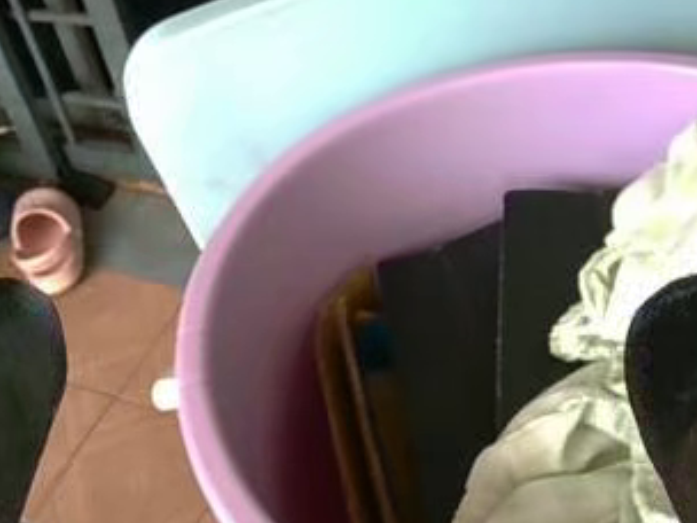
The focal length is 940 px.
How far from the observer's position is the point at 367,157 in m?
0.473

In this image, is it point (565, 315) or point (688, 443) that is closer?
point (688, 443)

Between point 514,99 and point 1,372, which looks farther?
point 514,99

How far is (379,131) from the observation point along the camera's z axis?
472 millimetres

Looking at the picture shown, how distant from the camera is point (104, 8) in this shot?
116.4cm

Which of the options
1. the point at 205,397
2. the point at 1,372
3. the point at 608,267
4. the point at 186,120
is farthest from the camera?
the point at 186,120

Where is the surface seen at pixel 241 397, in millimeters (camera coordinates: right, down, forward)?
(-45, 57, 385)

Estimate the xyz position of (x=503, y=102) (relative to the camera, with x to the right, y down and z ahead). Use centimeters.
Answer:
(7.8, -8.1, 48.2)

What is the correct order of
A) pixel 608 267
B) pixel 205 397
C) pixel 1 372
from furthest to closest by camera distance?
1. pixel 608 267
2. pixel 205 397
3. pixel 1 372

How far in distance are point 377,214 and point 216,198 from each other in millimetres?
87

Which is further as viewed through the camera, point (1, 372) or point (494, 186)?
point (494, 186)

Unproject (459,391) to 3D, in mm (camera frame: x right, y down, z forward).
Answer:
(49, 59, 423)

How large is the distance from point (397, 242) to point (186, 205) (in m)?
0.115

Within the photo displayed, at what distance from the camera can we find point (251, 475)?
13.67 inches

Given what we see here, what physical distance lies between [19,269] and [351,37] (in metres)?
0.920

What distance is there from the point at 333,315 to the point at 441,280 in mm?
57

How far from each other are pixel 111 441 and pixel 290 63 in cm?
71.2

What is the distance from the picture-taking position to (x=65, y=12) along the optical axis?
1214 millimetres

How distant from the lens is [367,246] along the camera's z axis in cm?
49.3

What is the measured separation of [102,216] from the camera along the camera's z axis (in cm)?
132.7

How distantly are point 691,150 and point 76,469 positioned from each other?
0.828 meters

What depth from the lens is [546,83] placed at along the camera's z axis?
476mm

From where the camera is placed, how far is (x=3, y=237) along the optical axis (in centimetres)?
132.0
